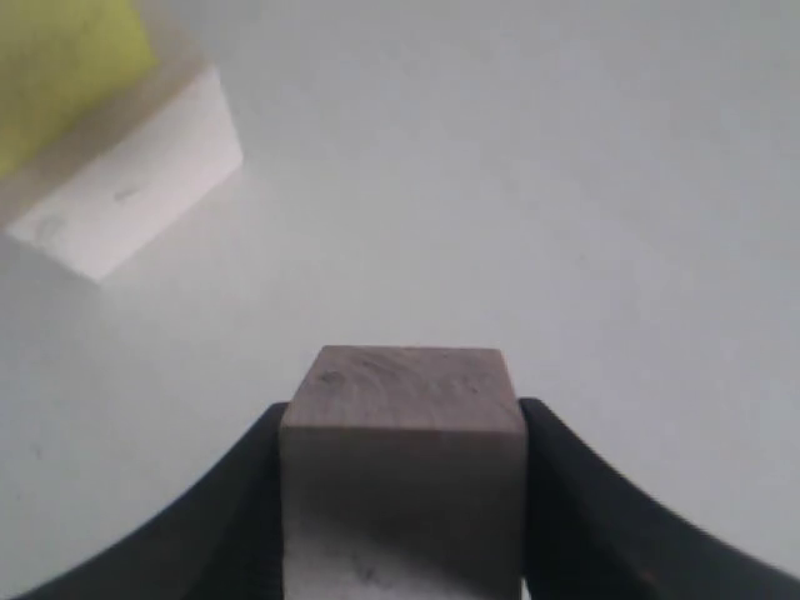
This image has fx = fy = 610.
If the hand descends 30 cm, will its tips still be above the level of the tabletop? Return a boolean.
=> False
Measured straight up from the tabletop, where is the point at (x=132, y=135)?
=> About 8.6 cm
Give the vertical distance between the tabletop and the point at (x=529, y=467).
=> About 17.8 cm
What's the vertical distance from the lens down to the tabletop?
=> About 27.6 cm
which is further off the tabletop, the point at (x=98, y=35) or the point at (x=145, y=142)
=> The point at (x=98, y=35)
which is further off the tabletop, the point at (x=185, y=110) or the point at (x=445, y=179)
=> The point at (x=185, y=110)
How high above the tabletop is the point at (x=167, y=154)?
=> About 6.3 cm
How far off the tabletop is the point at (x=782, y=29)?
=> About 0.0 cm
